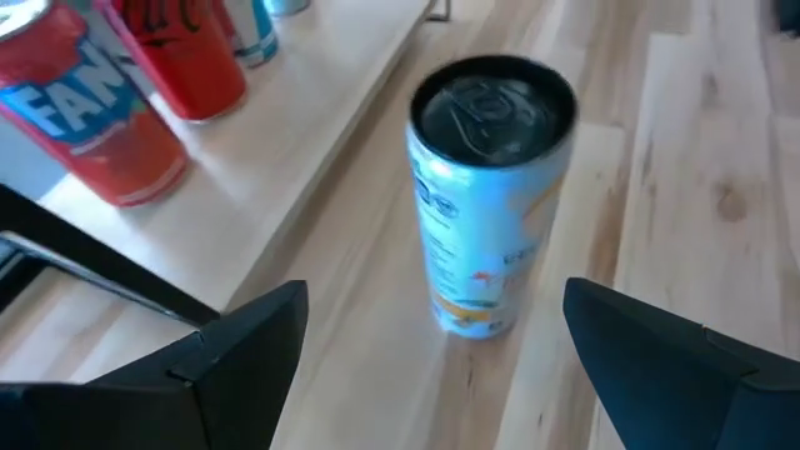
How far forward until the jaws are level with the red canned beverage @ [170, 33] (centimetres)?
19.8 centimetres
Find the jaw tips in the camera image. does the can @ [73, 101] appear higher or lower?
higher
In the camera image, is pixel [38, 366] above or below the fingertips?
below
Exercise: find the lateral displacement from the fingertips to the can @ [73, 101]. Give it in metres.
left 0.185 metres
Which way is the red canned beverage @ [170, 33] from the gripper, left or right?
left
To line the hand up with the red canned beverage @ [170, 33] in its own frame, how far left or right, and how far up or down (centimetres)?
left 16.5 centimetres / up 8.7 centimetres
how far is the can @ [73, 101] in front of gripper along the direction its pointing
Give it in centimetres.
12.5 centimetres
